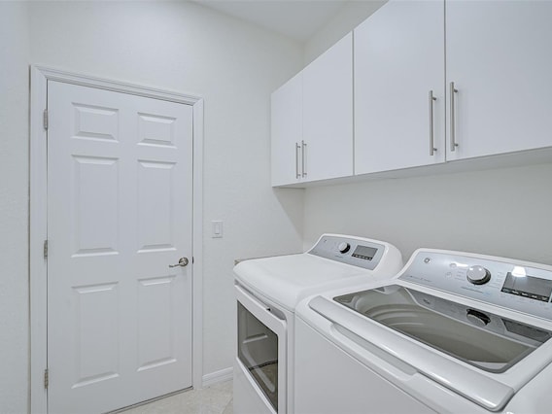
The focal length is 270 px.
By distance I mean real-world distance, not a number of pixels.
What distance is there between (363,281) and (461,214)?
1.93 ft

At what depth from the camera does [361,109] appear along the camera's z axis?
4.46 feet

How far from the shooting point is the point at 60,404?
1.63 meters

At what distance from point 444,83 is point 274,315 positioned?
1.11 meters

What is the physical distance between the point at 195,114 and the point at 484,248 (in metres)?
1.90

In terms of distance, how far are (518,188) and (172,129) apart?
195 cm

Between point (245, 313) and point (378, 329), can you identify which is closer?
point (378, 329)

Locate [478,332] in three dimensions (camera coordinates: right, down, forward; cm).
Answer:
(55, 34, 73)

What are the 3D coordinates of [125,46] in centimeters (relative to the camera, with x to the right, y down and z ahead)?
(-97, -104, 179)

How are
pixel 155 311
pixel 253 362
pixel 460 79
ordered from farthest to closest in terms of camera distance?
1. pixel 155 311
2. pixel 253 362
3. pixel 460 79

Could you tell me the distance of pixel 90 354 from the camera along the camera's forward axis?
1.70 meters

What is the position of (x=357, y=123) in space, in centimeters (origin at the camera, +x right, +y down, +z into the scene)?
(41, -42, 139)

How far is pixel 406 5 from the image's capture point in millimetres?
1138

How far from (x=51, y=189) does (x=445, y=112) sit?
2.02 m

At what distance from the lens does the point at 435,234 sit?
1.42 metres

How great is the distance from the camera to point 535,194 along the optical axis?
3.49 ft

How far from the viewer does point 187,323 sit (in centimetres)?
196

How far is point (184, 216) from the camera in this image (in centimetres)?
195

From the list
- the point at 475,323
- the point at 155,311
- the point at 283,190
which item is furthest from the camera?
the point at 283,190

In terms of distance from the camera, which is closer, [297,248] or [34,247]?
[34,247]

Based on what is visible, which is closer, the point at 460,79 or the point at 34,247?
the point at 460,79

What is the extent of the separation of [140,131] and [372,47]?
148cm

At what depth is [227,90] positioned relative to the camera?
2.12 m
